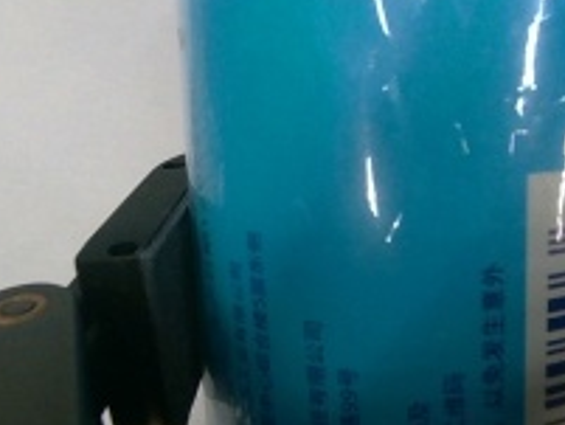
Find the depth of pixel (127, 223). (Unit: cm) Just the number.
8.5
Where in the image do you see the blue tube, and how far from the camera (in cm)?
(423, 153), 6.2 cm
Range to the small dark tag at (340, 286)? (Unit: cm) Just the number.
No small dark tag in view.
